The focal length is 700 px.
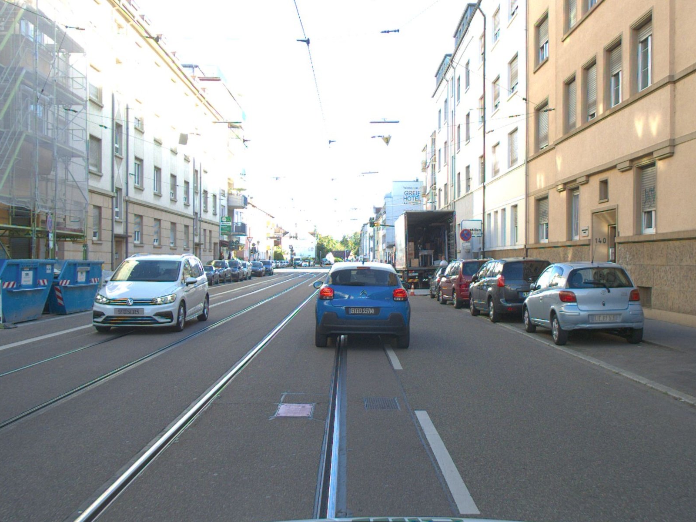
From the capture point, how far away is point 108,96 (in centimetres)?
3664

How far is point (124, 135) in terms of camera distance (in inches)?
1547

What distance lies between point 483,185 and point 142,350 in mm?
29647

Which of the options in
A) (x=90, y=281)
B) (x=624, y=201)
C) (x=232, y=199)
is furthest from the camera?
(x=232, y=199)

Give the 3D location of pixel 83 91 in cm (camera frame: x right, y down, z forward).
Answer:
(-1046, -640, 2812)

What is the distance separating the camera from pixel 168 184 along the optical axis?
1911 inches

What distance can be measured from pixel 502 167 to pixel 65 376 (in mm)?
28209

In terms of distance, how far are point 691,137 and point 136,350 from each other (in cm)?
1244

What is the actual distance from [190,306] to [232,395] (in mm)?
8197

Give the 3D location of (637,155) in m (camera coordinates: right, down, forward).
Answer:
(7.55, -2.63, 18.05)

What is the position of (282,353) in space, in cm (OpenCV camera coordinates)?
(-107, 143, 1151)

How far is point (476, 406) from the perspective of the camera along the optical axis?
744cm

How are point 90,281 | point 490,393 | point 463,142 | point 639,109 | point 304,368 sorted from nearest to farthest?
point 490,393 < point 304,368 < point 639,109 < point 90,281 < point 463,142

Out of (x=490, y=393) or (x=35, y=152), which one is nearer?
(x=490, y=393)

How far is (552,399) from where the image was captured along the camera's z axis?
7842mm

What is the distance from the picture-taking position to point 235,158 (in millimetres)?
77304

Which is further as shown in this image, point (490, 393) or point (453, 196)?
point (453, 196)

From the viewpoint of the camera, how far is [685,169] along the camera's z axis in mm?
15734

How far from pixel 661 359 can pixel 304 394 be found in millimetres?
5935

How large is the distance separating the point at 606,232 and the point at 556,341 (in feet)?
30.1

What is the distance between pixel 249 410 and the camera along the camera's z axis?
720 cm

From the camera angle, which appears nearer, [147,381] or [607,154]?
[147,381]

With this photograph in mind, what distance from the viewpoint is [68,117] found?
87.0 ft
